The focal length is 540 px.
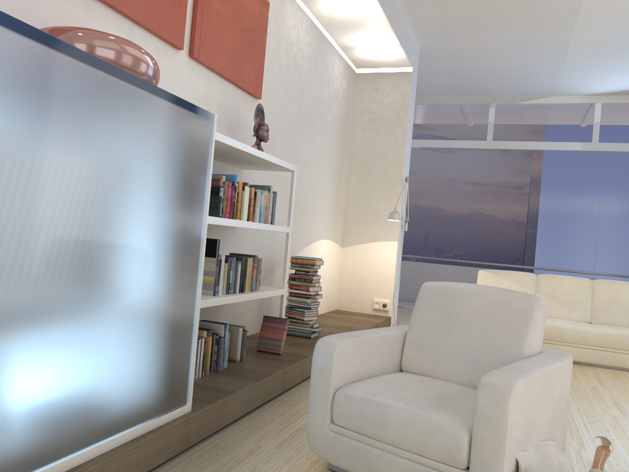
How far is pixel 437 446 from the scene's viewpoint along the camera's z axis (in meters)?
2.06

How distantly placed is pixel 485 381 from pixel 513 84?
7.12 meters

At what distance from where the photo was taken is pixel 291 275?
4.79m

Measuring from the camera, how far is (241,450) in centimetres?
255

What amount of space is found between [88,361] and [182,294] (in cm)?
58

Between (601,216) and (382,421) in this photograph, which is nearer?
(382,421)

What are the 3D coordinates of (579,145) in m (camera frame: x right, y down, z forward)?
(4.07, -1.39, 8.37)

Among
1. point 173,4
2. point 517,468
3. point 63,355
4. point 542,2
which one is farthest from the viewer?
point 542,2

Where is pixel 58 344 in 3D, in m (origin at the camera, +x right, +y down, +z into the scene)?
(-0.83, 0.35, 1.76)

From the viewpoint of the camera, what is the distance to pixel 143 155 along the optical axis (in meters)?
2.09

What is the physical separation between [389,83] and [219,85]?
344cm

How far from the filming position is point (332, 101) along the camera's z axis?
20.2 ft

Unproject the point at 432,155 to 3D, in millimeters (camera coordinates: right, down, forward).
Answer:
(3053, -2097, 14140)

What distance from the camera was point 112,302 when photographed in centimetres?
199

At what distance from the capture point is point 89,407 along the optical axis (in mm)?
1920

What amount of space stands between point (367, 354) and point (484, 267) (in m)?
12.9

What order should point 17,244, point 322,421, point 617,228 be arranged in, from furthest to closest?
point 617,228 > point 322,421 > point 17,244

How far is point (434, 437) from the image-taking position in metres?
2.07

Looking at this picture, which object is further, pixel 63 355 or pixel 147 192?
pixel 147 192

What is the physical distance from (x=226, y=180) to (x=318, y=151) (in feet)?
8.49

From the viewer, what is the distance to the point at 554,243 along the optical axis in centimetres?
846

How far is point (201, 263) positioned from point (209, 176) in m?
0.41

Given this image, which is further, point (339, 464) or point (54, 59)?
point (339, 464)
